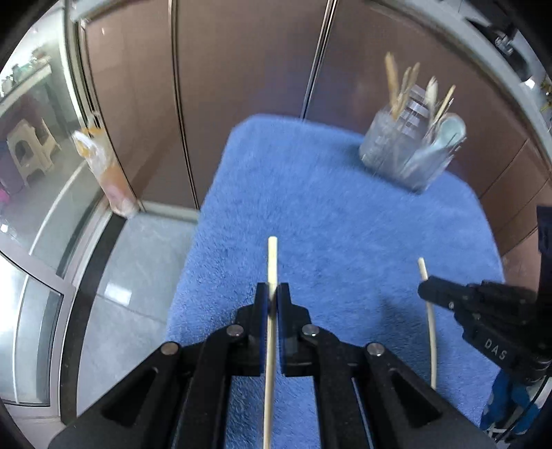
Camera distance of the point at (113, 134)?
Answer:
About 406 mm
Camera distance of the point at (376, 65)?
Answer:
About 232 mm
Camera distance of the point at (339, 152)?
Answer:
About 310 mm
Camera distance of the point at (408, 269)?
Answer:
About 216 mm
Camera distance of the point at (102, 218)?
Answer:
About 683 mm
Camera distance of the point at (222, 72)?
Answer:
About 288 mm
